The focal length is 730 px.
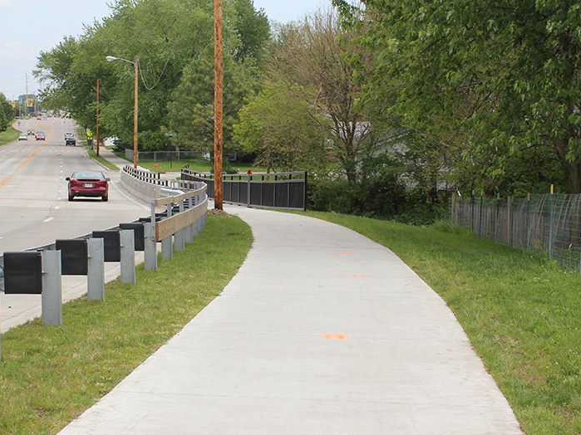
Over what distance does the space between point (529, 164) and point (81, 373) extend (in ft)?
59.7

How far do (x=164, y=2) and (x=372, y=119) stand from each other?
2015 inches

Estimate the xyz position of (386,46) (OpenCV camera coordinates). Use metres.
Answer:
(2.30, -4.07, 17.41)

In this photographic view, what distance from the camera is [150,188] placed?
3843 cm

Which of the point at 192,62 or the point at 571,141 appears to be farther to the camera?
the point at 192,62

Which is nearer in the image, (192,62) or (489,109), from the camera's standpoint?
(489,109)

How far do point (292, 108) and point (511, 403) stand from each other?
30677 millimetres

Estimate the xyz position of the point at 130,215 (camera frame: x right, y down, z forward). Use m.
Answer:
(-5.78, -0.08, 26.55)

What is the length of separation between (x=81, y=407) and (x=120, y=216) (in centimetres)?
2135

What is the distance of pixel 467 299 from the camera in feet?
31.6

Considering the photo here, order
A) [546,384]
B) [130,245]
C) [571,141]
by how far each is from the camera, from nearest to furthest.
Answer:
[546,384], [130,245], [571,141]

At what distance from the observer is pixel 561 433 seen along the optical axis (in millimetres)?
4712

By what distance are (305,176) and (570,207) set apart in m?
21.2

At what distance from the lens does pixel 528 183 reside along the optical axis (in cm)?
2408

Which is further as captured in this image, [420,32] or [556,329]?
[420,32]

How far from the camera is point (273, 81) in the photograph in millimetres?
39257

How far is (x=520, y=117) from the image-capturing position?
15.5m

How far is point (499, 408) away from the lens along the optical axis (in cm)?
530

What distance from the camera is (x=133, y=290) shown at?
10045mm

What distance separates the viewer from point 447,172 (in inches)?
1166

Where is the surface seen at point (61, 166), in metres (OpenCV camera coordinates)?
(-22.34, -5.00, 72.25)

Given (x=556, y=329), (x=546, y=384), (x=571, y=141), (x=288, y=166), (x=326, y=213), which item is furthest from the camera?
(x=288, y=166)

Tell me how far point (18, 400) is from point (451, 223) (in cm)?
2264
